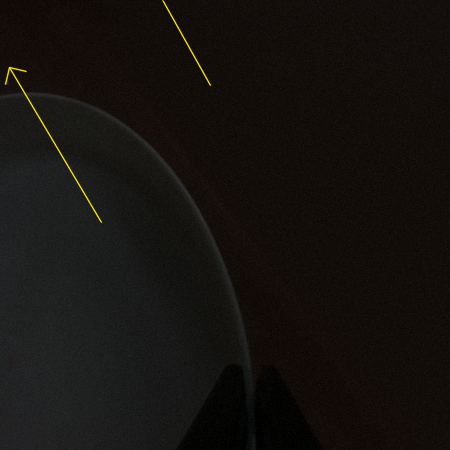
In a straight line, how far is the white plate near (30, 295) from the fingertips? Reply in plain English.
The fingertips are 8.9 cm from the white plate near (30, 295).
